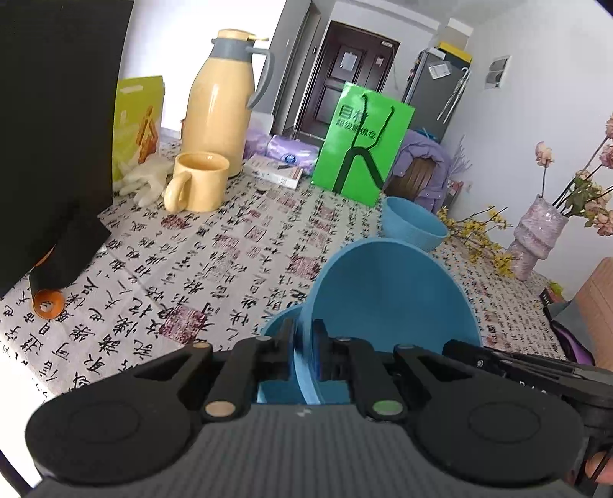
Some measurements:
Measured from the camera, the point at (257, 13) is 1975 mm away.
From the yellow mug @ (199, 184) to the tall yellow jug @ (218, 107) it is 178 mm.
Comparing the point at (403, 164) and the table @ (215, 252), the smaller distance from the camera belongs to the table @ (215, 252).
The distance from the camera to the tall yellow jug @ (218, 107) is 471 mm.
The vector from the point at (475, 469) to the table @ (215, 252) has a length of 380 mm.
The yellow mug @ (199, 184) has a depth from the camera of 413 mm.
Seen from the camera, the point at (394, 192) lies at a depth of 1273 mm.
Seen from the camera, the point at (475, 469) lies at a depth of 34 mm.
